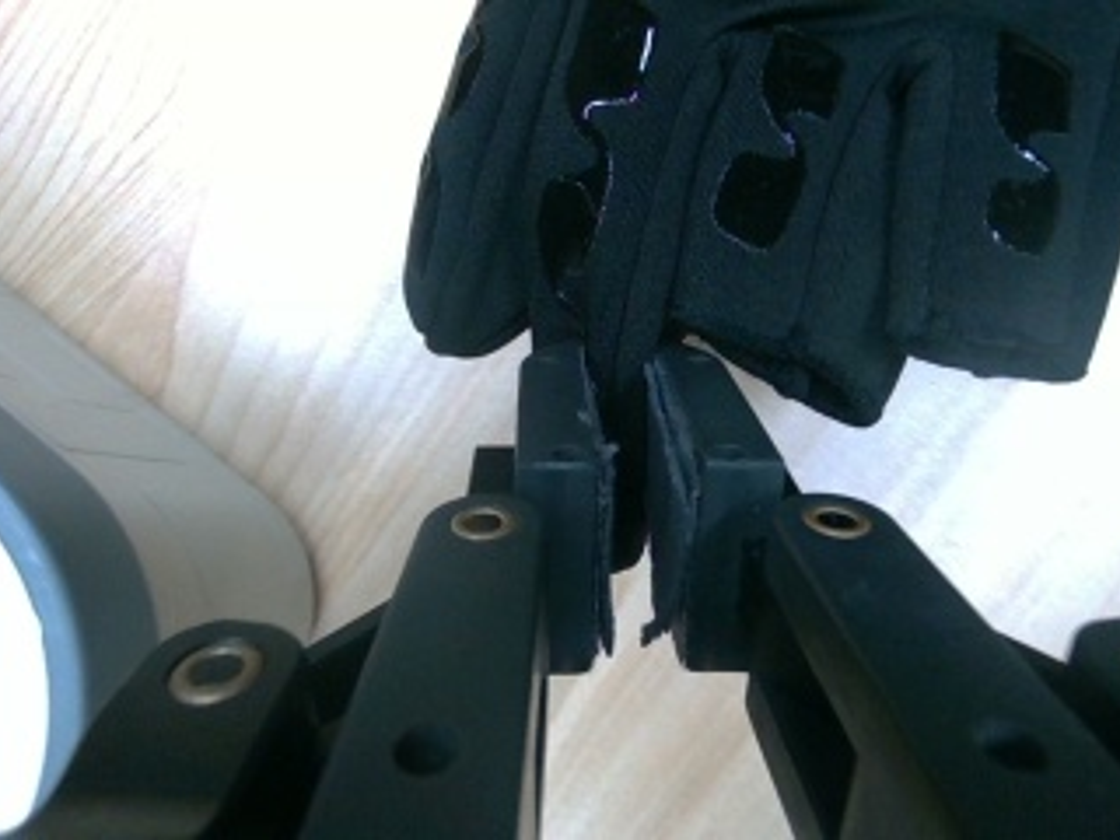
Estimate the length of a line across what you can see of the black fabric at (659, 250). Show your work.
Real size ≈ 8.4 cm
Opposite edges: (411, 250), (1118, 250)
Size in pixels = 1118 - 411 = 707 px
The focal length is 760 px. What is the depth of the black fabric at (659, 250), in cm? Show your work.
Distance = focal length × real size / size in pixels = 760 × 8.4 / 707 = 9.0 cm
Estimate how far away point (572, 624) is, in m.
0.084
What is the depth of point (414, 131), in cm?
17.7
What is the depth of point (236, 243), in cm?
17.8
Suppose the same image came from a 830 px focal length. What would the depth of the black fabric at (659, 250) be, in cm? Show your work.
Distance = focal length × real size / size in pixels = 830 × 8.4 / 707 = 9.9 cm
